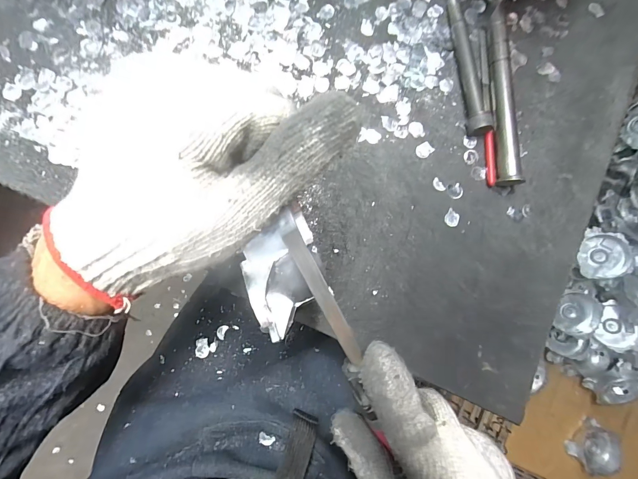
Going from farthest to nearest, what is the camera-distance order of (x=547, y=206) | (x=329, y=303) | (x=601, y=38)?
(x=601, y=38) → (x=547, y=206) → (x=329, y=303)

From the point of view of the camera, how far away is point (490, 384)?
311 mm

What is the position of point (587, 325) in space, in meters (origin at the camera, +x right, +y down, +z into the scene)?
(0.785, 0.250, 0.953)

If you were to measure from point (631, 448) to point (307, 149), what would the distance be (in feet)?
5.131

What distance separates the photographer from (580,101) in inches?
14.48

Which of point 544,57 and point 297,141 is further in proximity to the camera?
point 544,57

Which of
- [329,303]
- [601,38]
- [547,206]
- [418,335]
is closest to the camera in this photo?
[329,303]

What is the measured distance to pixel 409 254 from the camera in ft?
1.052

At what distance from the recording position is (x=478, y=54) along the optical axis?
1.171 feet

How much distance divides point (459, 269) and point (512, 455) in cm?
109.9

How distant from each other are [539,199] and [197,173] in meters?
0.355

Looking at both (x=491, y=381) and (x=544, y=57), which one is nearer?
(x=491, y=381)

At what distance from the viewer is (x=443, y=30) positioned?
13.80 inches

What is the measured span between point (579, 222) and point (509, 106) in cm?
14.3

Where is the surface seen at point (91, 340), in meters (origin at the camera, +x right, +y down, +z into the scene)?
(-0.119, 0.053, 0.172)

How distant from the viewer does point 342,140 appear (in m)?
0.140

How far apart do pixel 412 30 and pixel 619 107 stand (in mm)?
253

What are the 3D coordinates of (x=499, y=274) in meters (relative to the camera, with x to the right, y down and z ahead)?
(0.182, 0.035, 0.330)

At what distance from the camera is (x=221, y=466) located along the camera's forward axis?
286 millimetres

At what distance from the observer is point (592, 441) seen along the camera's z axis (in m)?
0.983

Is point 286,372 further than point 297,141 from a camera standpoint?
Yes

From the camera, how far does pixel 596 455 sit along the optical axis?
0.979m

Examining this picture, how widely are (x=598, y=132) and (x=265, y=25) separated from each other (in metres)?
0.378
